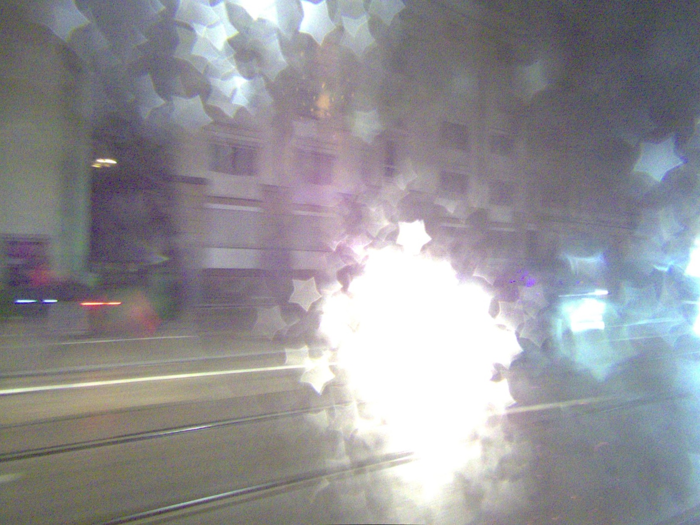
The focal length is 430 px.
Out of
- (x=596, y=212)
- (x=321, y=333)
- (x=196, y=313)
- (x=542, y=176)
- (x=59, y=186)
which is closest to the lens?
(x=321, y=333)

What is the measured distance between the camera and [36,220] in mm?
20972

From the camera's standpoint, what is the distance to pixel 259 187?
19335mm

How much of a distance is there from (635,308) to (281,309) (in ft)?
40.5

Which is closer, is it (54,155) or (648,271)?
(648,271)

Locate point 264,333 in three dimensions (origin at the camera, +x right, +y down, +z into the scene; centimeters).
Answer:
(-191, 152, 973)

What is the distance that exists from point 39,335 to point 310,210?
12.6m

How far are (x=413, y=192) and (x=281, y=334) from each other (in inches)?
607

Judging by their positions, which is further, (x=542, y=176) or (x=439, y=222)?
(x=542, y=176)

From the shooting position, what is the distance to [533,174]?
88.8ft

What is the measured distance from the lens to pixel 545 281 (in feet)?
23.7

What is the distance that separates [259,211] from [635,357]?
616 inches

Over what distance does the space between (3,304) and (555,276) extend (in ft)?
52.3

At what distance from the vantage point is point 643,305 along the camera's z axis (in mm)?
14970

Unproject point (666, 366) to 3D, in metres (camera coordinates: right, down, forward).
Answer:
(4.85, 1.53, 6.29)

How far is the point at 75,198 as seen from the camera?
24811 mm

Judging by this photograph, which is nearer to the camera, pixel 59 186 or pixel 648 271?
pixel 648 271

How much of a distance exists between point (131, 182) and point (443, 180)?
77.4ft

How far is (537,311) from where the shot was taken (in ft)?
22.7

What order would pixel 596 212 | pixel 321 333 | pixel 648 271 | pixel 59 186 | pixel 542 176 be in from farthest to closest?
1. pixel 596 212
2. pixel 542 176
3. pixel 59 186
4. pixel 648 271
5. pixel 321 333

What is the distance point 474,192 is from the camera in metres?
24.7

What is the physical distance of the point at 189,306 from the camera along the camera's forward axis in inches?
496

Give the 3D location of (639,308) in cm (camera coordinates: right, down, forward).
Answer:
(1021, 155, 1456)
